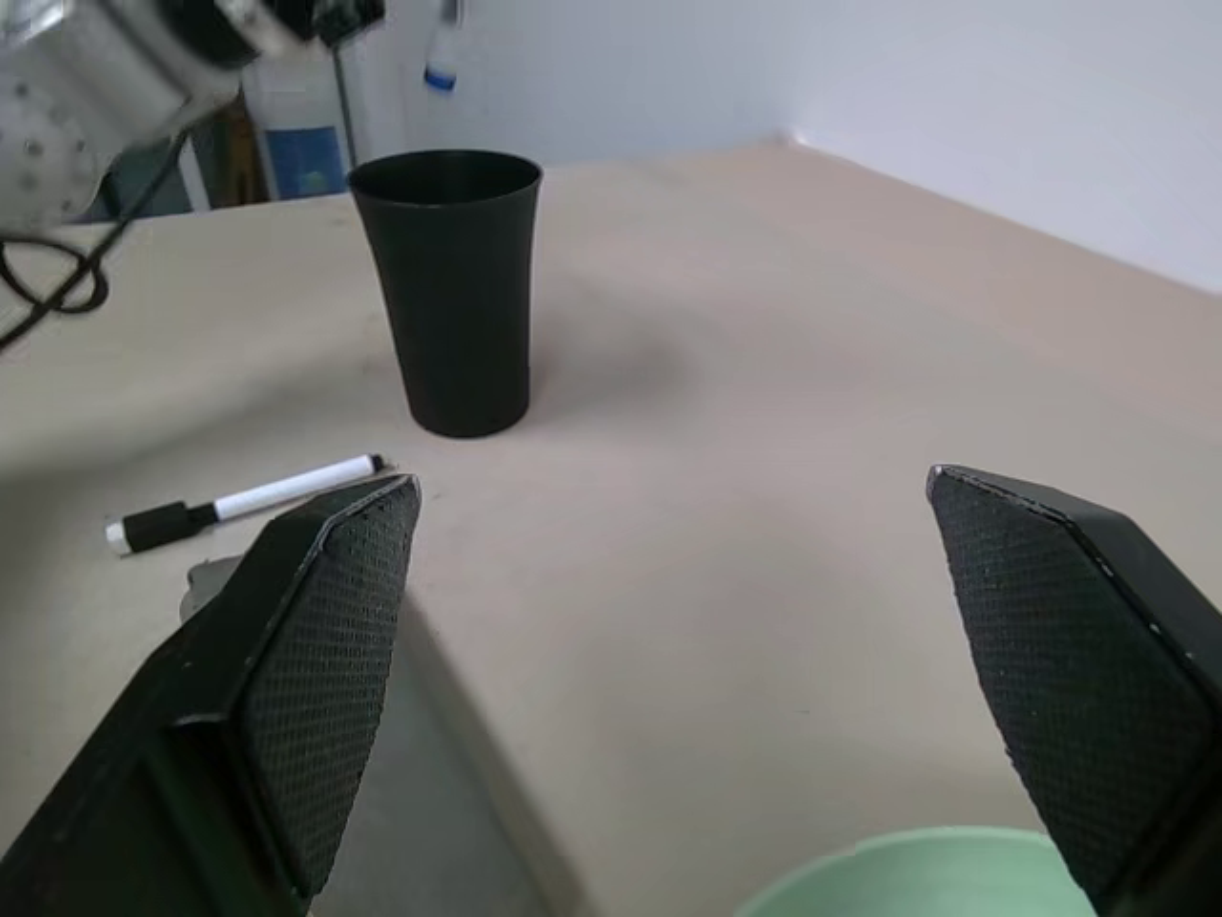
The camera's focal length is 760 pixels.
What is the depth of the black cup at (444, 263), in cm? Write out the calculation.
True size ≈ 13.1 cm
Edge pixels: (444, 151), (444, 434)
Size in the image = 434 - 151 = 283 px
Distance from the camera = focal length × true size / size in the image = 760 × 13.1 / 283 = 35.2 cm
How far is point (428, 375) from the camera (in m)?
0.34
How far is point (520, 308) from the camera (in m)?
0.34
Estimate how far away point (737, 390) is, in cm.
39.5
